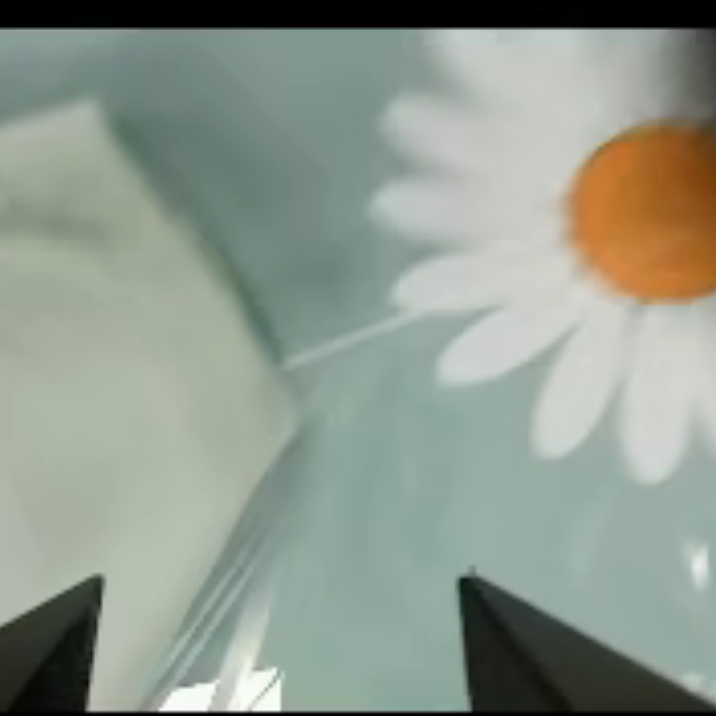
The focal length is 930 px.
### What's the camera depth reading for the spot at pixel x=441, y=400? A rough figure will do. Tell me briefly.
24 cm from the camera.

### Depth order question: does the spot at pixel x=486, y=217 come after the spot at pixel x=67, y=396 going away from the camera? (yes/no)
No

### Find the distance between the spot at pixel x=278, y=530 and the camera. A rough figure will do. Tell me briefly.
I'd say 27 cm.

### For this image, determine the depth of the spot at pixel x=408, y=437. A rough figure will do. Tell me briefly.
25 cm, roughly.

### At what distance from the camera does the spot at pixel x=63, y=246 appear? A rough figure will do. Tell me briefly.
About 25 cm from the camera.

### From the camera, how far is the spot at pixel x=225, y=571? A rough figure will do. Tell me briefly.
The camera is 28 cm from the spot at pixel x=225, y=571.

